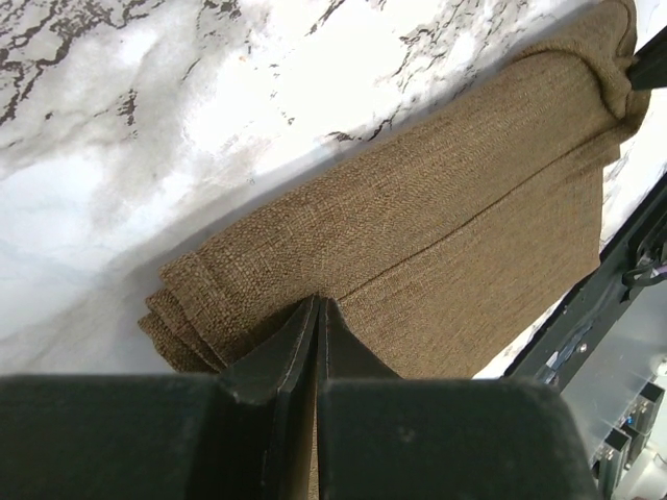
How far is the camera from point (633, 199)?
327mm

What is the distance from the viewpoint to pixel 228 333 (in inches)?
4.92

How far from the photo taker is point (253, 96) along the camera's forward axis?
11.2 centimetres

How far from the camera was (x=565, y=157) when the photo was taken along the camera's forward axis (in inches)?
8.23

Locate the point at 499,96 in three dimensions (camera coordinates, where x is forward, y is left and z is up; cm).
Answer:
(16.1, -6.5, 6.3)

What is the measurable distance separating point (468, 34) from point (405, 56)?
0.03 metres

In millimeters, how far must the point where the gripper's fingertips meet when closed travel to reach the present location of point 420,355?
76

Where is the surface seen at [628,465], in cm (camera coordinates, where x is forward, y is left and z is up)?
(81.8, -59.3, -42.6)

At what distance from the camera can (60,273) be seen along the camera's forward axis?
10.0cm

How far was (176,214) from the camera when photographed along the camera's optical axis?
112mm

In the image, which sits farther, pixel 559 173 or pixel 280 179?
pixel 559 173

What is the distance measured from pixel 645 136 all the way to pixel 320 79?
28.6 centimetres

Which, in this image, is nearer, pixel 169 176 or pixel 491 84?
pixel 169 176

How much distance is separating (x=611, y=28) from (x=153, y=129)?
0.20 m

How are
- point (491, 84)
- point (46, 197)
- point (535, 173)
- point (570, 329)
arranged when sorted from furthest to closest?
point (570, 329), point (535, 173), point (491, 84), point (46, 197)

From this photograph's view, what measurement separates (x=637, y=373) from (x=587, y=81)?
621 millimetres

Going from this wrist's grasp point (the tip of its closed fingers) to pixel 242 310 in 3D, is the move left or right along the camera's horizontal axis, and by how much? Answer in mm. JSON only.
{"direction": "left", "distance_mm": 22}

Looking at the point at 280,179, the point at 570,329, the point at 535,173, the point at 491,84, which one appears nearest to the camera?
the point at 280,179

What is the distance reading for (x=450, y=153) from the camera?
154 millimetres

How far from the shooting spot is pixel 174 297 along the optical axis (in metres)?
0.11

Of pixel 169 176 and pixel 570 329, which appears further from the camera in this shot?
pixel 570 329

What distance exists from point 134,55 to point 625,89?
217 mm

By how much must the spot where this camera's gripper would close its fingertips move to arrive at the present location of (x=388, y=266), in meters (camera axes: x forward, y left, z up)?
(0.012, -0.027, 0.014)

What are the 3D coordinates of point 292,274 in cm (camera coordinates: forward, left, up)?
(13.2, 1.4, -0.6)

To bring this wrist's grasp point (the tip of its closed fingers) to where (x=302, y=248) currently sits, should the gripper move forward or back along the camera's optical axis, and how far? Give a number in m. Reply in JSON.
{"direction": "back", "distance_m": 0.018}

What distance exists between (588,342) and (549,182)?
10.15 inches

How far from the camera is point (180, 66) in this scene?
0.322 ft
